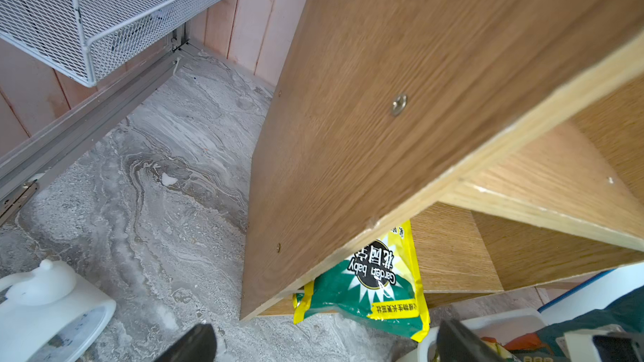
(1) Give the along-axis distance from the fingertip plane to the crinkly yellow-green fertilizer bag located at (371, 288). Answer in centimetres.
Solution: The crinkly yellow-green fertilizer bag located at (371, 288): 8 centimetres.
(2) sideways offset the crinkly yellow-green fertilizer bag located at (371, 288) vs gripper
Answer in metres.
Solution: That's 0.04 metres to the right.
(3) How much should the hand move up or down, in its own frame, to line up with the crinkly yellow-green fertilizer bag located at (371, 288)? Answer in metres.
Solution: The TCP, moving up or down in the gripper's frame to center on the crinkly yellow-green fertilizer bag located at (371, 288), needs to go 0.06 metres down.
